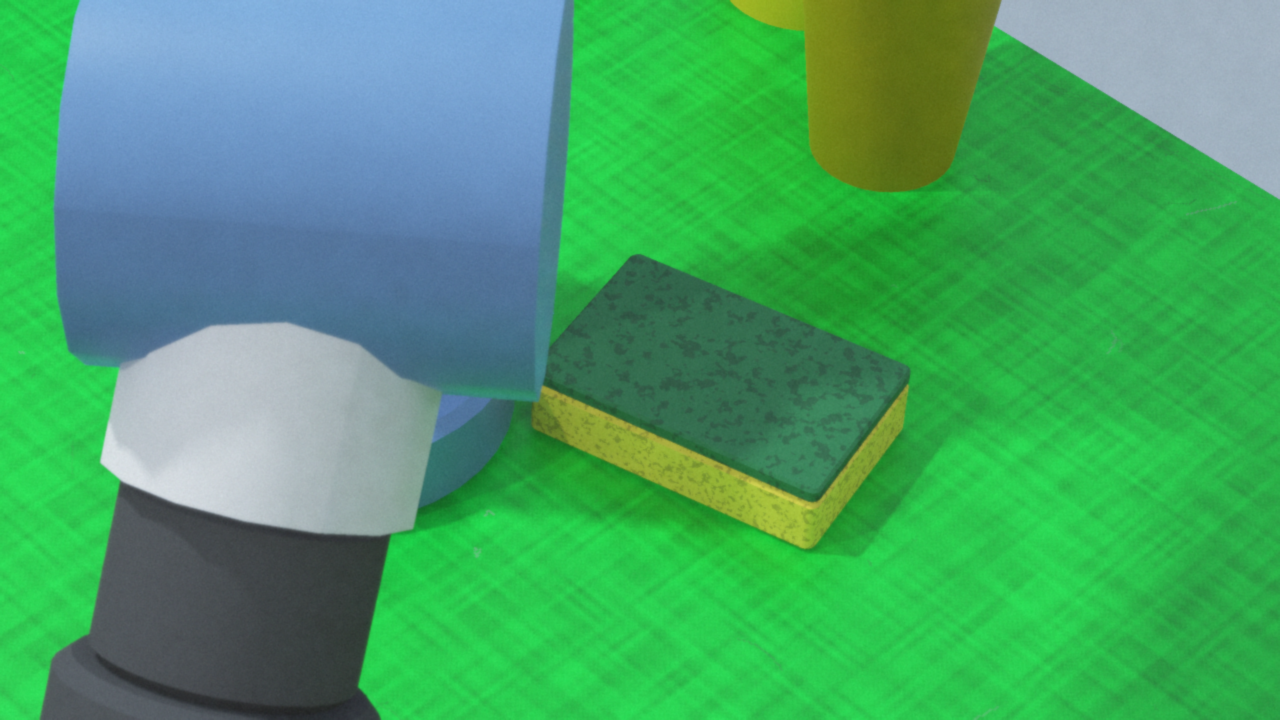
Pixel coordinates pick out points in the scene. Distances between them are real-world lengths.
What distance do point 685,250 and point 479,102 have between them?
0.480m

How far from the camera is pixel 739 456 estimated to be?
1.013 meters

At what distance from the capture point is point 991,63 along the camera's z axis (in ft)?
3.960

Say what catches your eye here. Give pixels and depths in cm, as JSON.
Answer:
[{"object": "sponge", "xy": [721, 399], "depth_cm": 103.1}]

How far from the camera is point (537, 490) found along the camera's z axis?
1.037 meters

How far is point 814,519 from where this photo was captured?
3.323ft

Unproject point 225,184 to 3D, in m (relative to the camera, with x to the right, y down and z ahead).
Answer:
(-0.082, -0.035, 0.646)

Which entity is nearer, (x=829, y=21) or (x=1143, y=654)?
(x=1143, y=654)

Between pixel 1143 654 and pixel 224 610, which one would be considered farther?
pixel 1143 654

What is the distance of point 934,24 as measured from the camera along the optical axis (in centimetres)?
108.8

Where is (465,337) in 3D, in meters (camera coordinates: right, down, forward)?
(-0.035, -0.005, 0.658)

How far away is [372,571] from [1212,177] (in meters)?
0.553

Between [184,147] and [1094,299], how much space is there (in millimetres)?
531

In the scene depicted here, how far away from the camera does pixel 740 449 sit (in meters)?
1.015

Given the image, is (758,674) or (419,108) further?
(758,674)

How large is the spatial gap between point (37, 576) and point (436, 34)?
399 millimetres

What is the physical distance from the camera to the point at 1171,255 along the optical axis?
113.3 centimetres

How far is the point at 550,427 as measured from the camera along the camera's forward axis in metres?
1.050
